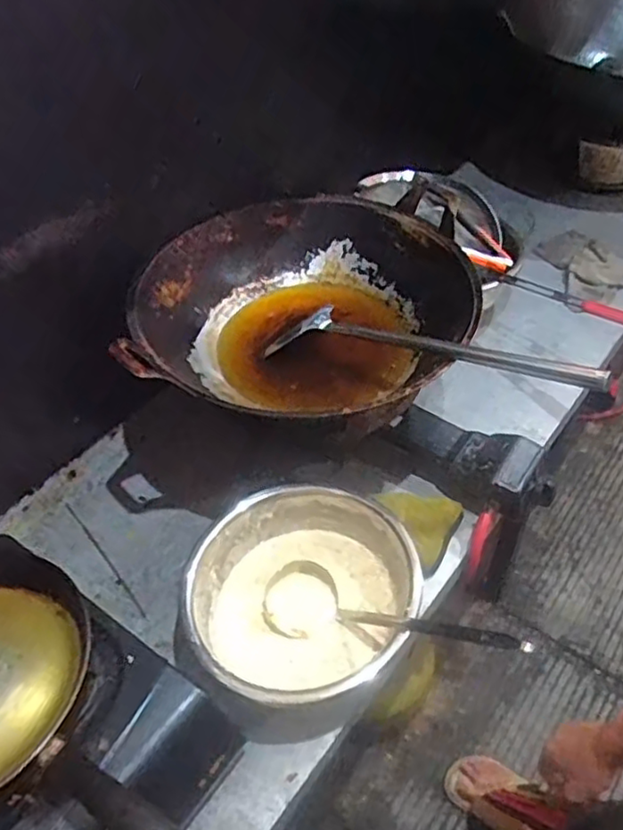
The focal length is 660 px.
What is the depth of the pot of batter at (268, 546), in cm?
80.8
